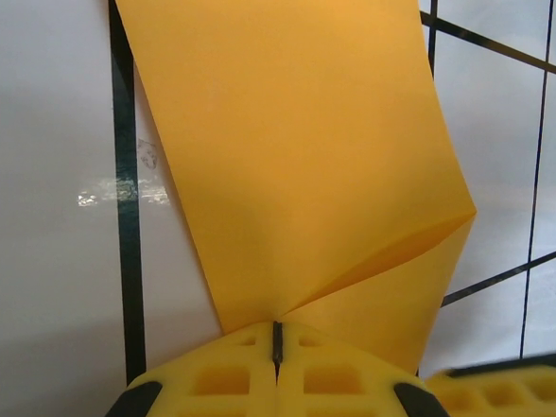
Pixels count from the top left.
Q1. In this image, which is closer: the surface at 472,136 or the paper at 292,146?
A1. the paper at 292,146

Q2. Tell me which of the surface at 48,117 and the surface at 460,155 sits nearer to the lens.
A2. the surface at 48,117

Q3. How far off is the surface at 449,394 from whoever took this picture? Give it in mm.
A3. 102 millimetres

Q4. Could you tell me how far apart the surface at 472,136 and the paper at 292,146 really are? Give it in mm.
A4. 92 millimetres

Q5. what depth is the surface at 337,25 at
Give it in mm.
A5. 97 millimetres

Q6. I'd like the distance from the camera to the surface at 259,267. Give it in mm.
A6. 89 millimetres

